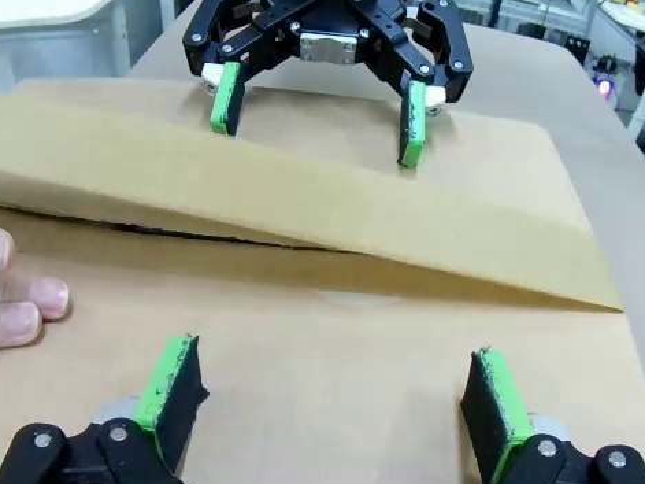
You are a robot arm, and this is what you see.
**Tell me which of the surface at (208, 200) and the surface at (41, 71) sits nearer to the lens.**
The surface at (208, 200) is closer to the camera.

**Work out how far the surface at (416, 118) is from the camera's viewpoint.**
8.9 inches, roughly.

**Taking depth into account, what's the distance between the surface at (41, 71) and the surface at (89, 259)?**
Estimated: 38.1 inches.

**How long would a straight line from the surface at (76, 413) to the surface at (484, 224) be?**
I get 6.8 inches.

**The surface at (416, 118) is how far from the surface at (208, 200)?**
It comes to 4.2 inches.

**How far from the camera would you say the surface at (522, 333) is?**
That's 6.6 inches.

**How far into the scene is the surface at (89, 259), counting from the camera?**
Roughly 7.5 inches from the viewpoint.

